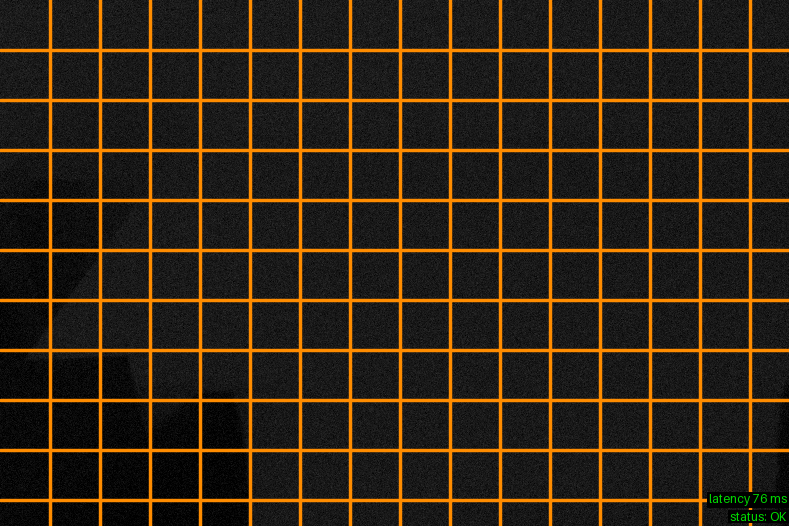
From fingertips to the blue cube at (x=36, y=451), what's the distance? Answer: Approx. 235 mm
